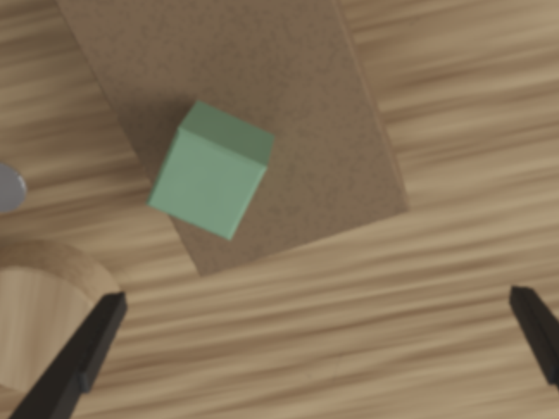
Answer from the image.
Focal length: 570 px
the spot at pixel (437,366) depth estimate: 0.251 meters
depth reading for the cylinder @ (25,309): 0.226 meters
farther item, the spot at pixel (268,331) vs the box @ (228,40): The spot at pixel (268,331)
